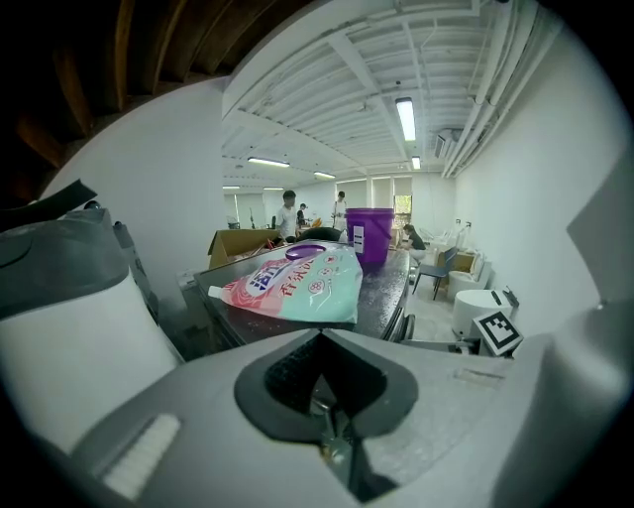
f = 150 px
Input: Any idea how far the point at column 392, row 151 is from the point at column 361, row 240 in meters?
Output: Roughly 4.17 m
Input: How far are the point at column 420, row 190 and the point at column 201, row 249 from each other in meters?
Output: Roughly 5.38 m
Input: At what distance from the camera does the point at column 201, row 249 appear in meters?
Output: Roughly 1.10 m
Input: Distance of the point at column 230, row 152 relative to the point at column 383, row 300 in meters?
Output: Roughly 4.16 m
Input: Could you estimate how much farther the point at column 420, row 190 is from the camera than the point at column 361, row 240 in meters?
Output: Roughly 3.44 m
